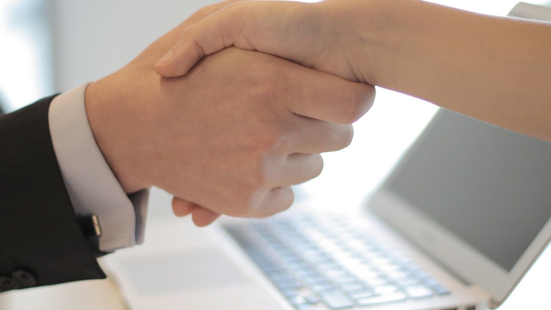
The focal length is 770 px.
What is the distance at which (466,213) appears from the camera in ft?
2.75

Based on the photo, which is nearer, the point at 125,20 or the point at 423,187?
the point at 423,187

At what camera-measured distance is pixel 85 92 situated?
769 millimetres

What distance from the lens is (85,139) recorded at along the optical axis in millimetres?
720

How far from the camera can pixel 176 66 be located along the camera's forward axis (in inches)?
29.0

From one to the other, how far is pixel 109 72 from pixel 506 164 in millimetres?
2563

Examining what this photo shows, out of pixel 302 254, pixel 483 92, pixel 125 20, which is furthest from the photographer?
pixel 125 20

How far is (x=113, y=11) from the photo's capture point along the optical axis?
3096 mm

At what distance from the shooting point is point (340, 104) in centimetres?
71

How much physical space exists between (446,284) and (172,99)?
328 mm

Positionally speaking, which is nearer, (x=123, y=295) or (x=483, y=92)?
(x=483, y=92)

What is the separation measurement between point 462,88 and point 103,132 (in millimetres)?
343

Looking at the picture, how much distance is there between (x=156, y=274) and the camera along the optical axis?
841 millimetres

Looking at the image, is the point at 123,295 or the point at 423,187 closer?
the point at 123,295

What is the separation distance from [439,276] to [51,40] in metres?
2.57

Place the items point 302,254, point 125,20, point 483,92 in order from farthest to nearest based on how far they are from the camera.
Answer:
point 125,20, point 302,254, point 483,92

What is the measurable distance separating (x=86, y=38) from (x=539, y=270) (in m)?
2.53

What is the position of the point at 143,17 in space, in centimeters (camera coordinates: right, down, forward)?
(-54, -57, 312)

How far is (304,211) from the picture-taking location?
105 centimetres

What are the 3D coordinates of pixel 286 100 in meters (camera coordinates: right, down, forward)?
(0.01, -0.05, 0.73)

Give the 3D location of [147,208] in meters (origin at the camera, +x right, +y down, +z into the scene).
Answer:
(-0.15, 0.06, 0.91)

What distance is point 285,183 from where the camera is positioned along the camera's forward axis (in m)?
0.80

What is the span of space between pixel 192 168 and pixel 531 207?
1.11 feet
